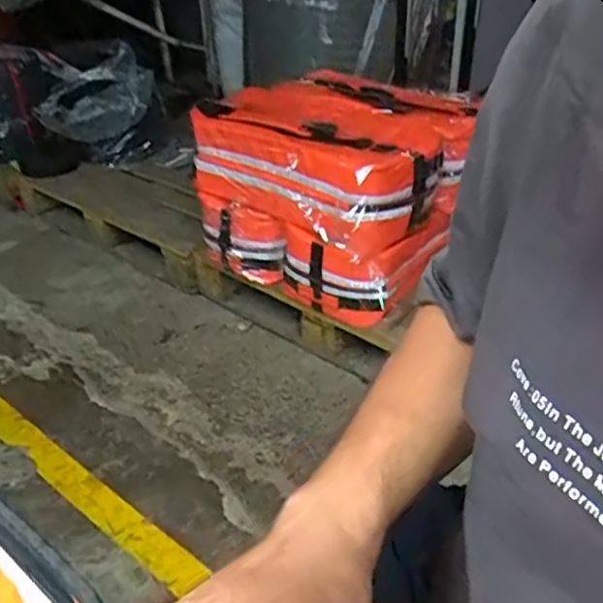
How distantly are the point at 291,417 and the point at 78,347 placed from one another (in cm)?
71.7

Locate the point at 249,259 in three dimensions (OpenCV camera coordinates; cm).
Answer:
(-14.1, -11.5, 173.7)

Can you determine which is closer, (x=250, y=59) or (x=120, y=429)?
(x=120, y=429)

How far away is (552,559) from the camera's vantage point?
10.62 inches

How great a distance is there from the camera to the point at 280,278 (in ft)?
5.714

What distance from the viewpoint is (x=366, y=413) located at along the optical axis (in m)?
0.401

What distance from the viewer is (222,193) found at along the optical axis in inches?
68.42

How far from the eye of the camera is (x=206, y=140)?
1.624m

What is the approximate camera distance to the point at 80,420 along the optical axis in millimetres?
1630

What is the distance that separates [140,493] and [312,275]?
26.00 inches

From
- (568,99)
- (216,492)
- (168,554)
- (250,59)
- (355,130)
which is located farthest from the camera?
(250,59)

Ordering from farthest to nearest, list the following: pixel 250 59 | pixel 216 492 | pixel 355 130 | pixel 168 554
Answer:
pixel 250 59, pixel 355 130, pixel 216 492, pixel 168 554

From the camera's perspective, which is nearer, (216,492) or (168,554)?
(168,554)

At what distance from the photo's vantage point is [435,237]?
65.56 inches

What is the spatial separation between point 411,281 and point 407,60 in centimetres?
106.3

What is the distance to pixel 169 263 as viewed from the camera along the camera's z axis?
2070 mm

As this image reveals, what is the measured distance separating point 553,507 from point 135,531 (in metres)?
1.262

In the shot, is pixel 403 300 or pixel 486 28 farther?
pixel 486 28

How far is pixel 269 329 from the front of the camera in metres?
1.870

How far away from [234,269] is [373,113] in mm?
563

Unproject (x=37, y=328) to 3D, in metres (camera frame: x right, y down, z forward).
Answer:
(-0.818, 0.083, 1.976)

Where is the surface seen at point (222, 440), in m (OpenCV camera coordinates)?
(-0.194, 0.342, 1.568)

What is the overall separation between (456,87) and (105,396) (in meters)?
1.896
